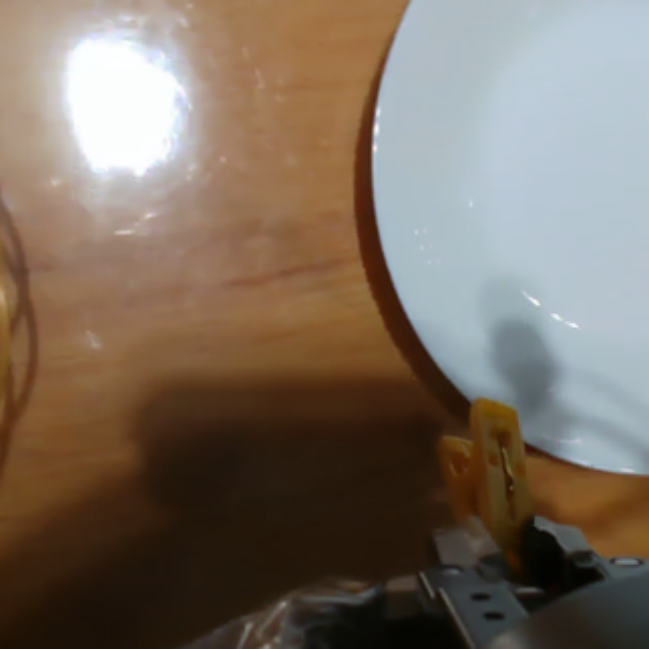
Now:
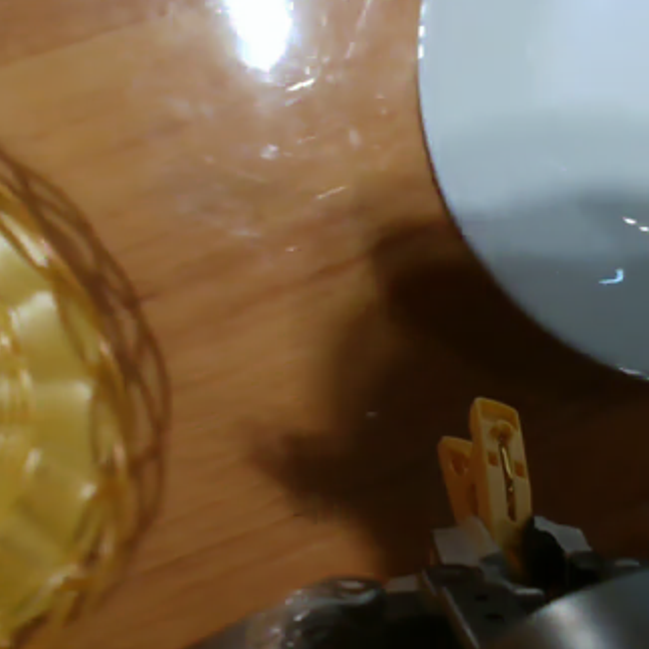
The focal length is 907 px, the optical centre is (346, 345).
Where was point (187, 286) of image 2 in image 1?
[86, 266]
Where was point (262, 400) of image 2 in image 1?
[135, 402]
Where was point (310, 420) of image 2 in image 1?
[181, 434]
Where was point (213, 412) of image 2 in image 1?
[80, 405]
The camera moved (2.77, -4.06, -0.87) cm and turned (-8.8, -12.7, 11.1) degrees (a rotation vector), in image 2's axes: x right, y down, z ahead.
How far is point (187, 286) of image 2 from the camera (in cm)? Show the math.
Same point in image 1: (86, 266)
Lens distortion: small
Corrected for the turn = (86, 266) rotated by (8.8, 12.7, -11.1) degrees = (266, 161)
Shift in y = 161 - 286 = -125 px
Pixels from centre = 161 - 345 = -184 px
Depth = (focal length * move down - pixels from centre * move ahead) / shift = (907 * (-4.06) - (-184) * (-0.87)) / (-125) = (-3682.42 - 160.08) / (-125) = -3842.5 / (-125) = 30.7 cm
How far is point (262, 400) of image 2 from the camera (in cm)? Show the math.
Same point in image 1: (135, 402)
Lens distortion: small
Corrected for the turn = (135, 402) rotated by (8.8, 12.7, -11.1) degrees = (340, 282)
Shift in y = 282 - 400 = -118 px
Pixels from centre = 282 - 345 = -63 px
Depth = (focal length * move down - pixels from centre * move ahead) / shift = (907 * (-4.06) - (-63) * (-0.87)) / (-118) = (-3682.42 - 54.81) / (-118) = -3737.23 / (-118) = 31.7 cm
